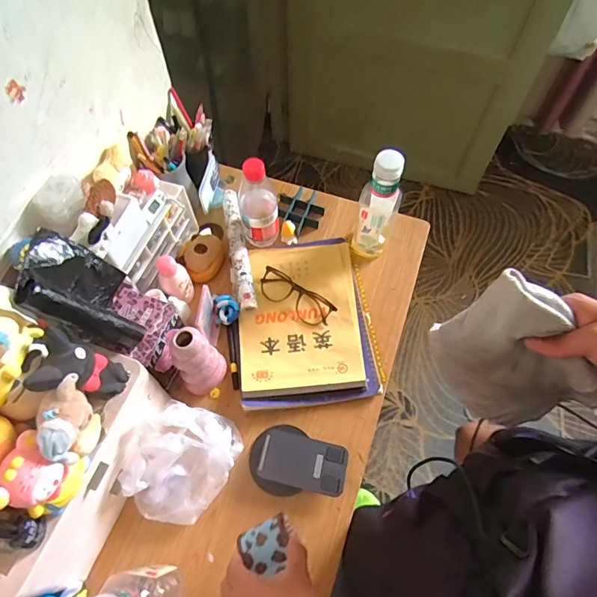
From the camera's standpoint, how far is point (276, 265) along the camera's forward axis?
0.758 meters

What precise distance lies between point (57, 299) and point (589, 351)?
491 millimetres

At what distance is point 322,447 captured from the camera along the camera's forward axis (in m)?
0.604

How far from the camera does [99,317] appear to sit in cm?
48.5

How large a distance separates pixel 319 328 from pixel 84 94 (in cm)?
47.0

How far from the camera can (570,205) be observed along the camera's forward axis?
184.1cm

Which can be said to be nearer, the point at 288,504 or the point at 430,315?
the point at 288,504

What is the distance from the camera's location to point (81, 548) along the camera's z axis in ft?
1.629

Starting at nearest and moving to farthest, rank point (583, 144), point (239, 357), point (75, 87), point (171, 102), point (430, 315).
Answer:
point (75, 87), point (239, 357), point (171, 102), point (430, 315), point (583, 144)

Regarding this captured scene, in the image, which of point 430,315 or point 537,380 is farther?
point 430,315

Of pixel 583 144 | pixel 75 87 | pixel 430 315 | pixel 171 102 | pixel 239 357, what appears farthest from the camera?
pixel 583 144

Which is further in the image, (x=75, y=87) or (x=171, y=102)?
(x=171, y=102)

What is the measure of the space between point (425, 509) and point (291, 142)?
80.51 inches

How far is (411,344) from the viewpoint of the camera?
158.7 cm

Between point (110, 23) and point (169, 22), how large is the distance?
1708 mm

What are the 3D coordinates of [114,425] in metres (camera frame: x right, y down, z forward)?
(-0.210, 0.145, 0.493)

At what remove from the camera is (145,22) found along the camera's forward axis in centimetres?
65.0

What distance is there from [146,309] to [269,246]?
0.941ft

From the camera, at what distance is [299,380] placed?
0.655m

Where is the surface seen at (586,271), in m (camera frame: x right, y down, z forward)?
(1.090, -0.103, 1.633)

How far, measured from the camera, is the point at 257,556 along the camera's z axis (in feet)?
1.509

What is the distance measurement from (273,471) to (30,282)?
37.7 cm

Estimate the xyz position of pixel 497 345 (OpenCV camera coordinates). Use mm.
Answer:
(177, 41, 383)
